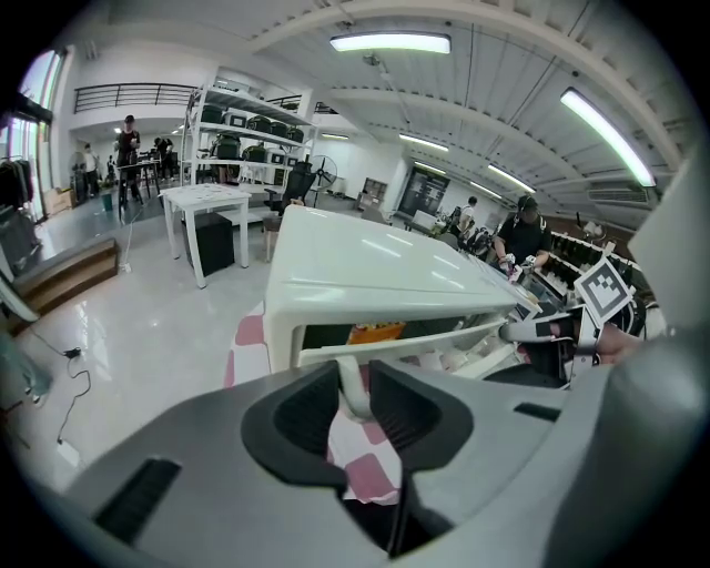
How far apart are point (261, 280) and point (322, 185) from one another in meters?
3.063

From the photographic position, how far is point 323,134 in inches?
189.98

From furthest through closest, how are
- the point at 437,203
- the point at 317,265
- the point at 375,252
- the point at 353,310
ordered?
the point at 437,203 → the point at 375,252 → the point at 317,265 → the point at 353,310

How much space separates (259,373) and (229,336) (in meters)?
0.956

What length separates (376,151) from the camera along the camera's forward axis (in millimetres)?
4962

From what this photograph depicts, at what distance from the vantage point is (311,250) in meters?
0.158

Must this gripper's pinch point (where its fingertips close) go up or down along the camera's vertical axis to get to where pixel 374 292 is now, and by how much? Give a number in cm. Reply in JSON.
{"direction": "up", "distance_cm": 4.3}

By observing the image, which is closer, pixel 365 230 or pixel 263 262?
pixel 365 230

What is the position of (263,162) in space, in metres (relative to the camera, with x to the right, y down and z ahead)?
(-1.296, -1.726, 1.981)

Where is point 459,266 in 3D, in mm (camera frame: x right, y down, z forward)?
(197, -23, 272)

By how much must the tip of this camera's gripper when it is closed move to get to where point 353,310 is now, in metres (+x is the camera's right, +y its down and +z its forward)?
(-0.007, -0.032, 0.004)

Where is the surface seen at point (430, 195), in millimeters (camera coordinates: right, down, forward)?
(2917, -3094, 5416)

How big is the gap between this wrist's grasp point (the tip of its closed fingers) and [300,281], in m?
0.070

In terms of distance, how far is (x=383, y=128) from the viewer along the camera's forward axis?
3.711 metres

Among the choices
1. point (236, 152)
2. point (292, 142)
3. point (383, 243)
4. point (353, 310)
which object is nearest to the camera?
point (353, 310)

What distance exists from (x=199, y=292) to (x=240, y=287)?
1.215ft

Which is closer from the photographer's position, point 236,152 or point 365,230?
point 365,230

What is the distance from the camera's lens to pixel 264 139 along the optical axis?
73.23 inches

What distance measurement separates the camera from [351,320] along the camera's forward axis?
0.382 ft

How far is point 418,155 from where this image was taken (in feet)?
16.143

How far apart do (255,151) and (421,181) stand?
222.02 inches

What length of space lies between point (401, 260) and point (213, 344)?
124.4 centimetres

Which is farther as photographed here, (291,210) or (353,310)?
(291,210)

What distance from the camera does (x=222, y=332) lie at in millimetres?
953

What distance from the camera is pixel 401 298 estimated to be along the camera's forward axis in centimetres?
13.8

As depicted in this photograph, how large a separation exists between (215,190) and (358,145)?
18.626 feet

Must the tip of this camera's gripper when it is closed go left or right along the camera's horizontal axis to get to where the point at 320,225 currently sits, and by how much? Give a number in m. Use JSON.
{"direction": "left", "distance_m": 0.050}
